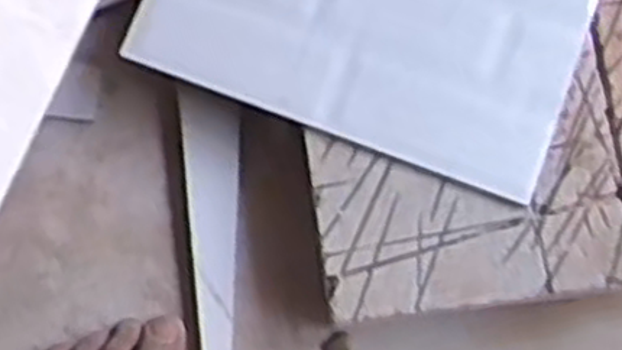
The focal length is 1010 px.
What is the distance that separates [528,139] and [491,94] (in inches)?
1.48

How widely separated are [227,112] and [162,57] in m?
0.070

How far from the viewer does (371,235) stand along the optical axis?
653mm

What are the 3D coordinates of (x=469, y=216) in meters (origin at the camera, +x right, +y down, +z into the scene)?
(0.101, 0.026, 0.656)

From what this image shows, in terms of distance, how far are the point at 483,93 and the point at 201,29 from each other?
0.191m

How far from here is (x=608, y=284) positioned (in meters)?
0.653

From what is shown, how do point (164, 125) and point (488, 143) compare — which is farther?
point (164, 125)

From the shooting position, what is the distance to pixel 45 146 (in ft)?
2.386

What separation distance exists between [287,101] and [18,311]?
0.802 feet

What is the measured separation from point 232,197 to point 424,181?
142 mm

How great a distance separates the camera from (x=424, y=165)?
655 millimetres

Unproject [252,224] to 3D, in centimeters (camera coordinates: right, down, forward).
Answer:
(-4.2, 3.5, 71.6)

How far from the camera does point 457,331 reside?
2.324 feet

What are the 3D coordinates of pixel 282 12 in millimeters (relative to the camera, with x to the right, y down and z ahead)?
(-19, -109, 675)

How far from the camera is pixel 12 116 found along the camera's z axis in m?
0.547

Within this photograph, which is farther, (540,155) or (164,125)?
(164,125)

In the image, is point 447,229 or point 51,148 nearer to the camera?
point 447,229

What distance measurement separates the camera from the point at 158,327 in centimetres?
69.8

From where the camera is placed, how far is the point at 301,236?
2.344 feet

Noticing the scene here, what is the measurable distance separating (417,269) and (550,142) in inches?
4.73

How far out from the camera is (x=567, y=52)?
2.210 ft
